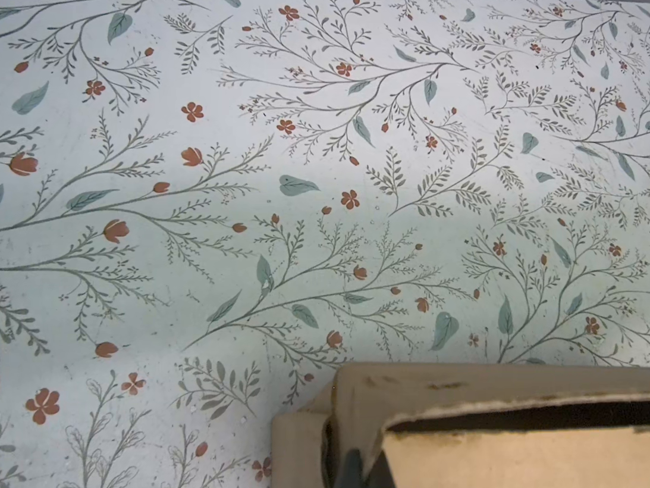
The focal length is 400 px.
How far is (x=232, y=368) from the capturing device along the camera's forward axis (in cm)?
27.1

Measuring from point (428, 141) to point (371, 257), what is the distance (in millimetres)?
131

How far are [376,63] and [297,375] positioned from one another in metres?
0.29

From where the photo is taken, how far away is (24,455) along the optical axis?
0.770ft

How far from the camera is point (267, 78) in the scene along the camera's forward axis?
362 mm

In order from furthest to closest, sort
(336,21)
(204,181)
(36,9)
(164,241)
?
1. (336,21)
2. (36,9)
3. (204,181)
4. (164,241)

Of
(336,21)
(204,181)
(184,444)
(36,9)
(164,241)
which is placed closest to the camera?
(184,444)

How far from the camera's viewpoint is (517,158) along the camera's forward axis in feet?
1.29

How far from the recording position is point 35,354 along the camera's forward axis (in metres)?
0.25

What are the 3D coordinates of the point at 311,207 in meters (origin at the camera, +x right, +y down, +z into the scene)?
(-0.009, -0.027, 0.326)

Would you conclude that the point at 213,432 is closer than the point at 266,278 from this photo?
Yes

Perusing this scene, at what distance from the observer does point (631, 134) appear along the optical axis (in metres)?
0.45

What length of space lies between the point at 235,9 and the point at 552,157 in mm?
347

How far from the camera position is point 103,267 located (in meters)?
0.28

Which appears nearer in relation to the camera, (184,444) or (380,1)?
(184,444)

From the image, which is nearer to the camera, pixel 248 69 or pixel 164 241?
pixel 164 241

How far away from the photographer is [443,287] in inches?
12.78

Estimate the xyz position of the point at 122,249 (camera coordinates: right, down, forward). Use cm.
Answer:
(-13.5, 0.3, 28.5)

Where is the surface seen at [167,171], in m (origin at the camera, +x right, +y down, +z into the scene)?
(-0.116, -0.051, 0.312)

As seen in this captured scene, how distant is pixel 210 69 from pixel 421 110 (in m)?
0.20

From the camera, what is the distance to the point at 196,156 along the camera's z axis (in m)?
0.32

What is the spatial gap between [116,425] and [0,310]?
95mm

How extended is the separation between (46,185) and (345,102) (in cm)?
23.9
